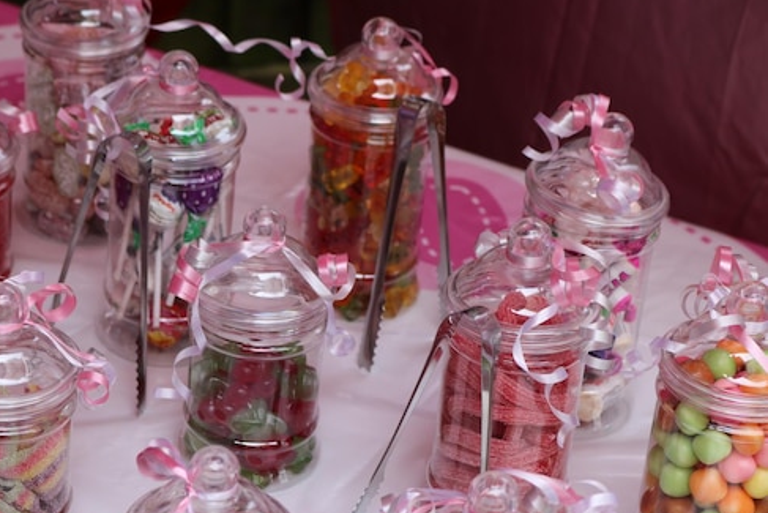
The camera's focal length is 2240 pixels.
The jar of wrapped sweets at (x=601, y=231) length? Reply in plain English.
Probably 0.21 metres.
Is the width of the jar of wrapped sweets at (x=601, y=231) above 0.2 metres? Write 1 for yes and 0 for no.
0
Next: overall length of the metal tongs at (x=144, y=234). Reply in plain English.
Around 0.17 metres long.
